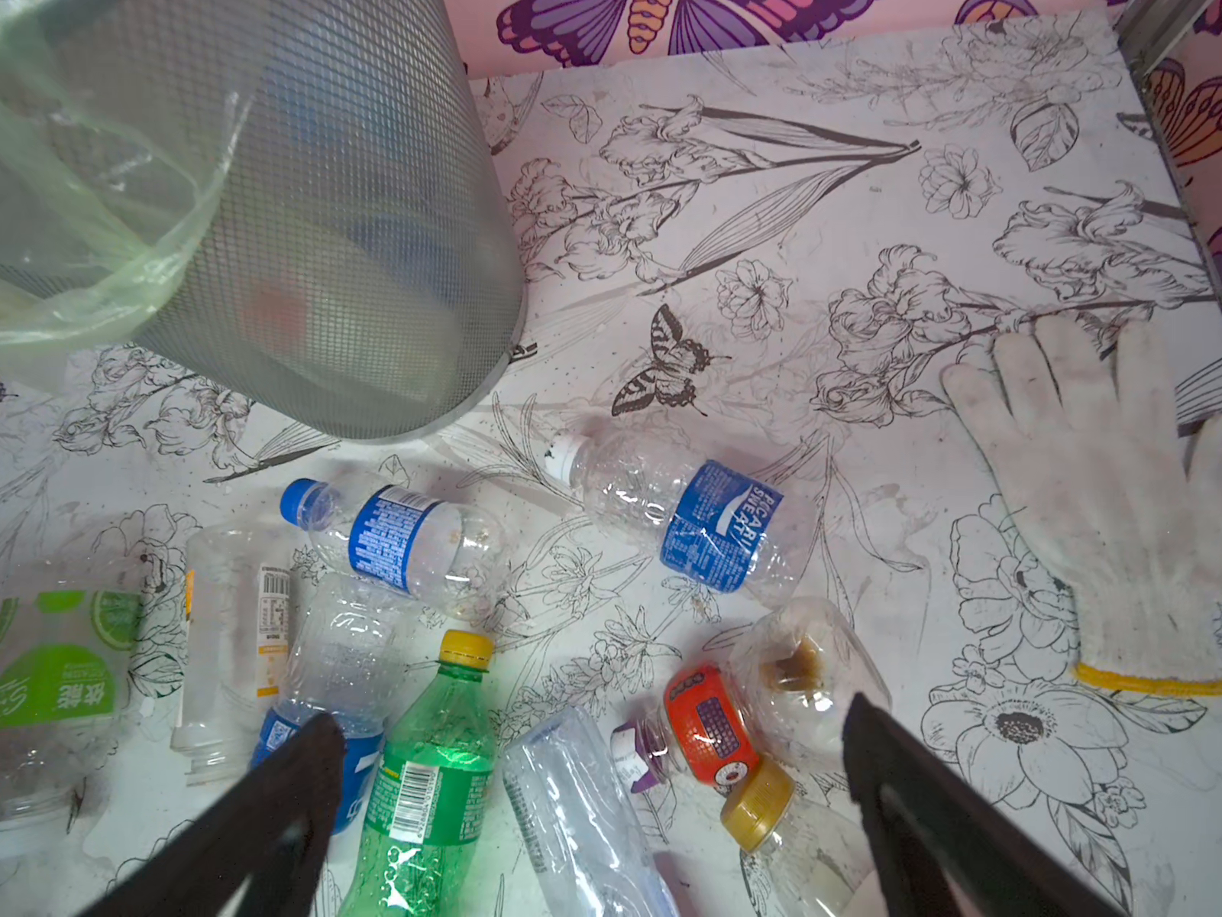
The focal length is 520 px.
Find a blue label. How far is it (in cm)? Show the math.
Position in the image: (725, 507)
Edges: (695, 579), (743, 475)
Size in pixels = sqrt((743 - 695)^2 + (579 - 475)^2) = 115 px
Real size ≈ 6.1 cm
Distance from the camera = focal length * real size / size in pixels = 520 * 6.1 / 115 = 27.6 cm
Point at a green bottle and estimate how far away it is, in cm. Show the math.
Position in the image: (425, 807)
Edges: (380, 767), (485, 794)
Size in pixels = sqrt((485 - 380)^2 + (794 - 767)^2) = 108 px
Real size ≈ 5.6 cm
Distance from the camera = focal length * real size / size in pixels = 520 * 5.6 / 108 = 27.0 cm
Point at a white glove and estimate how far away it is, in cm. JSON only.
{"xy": [1133, 526], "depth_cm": 30.1}
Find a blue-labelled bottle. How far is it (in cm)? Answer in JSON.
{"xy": [425, 545], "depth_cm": 29.9}
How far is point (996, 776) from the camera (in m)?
0.278
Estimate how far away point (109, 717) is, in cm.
34.2
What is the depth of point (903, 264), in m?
0.378
